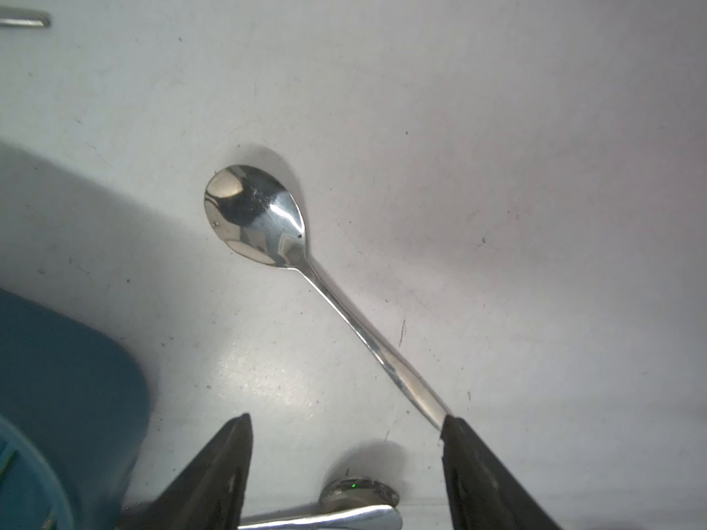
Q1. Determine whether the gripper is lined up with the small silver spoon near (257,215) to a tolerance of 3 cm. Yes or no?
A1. no

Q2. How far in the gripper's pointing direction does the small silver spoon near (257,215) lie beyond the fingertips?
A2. I'd say 6.6 cm.

